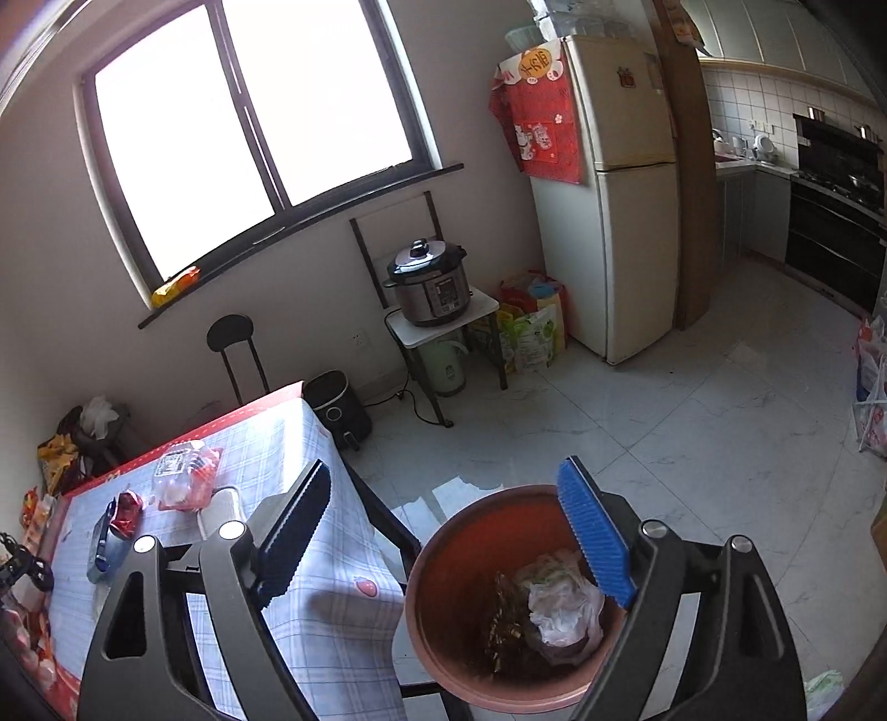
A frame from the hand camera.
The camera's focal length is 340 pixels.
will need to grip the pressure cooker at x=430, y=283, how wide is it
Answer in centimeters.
28.4cm, roughly.

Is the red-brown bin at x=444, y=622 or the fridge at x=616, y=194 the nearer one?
It's the red-brown bin.

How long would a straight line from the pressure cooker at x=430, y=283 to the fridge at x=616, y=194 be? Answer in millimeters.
725mm or so.

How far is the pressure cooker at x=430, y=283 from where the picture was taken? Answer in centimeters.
Close to 111.2cm.

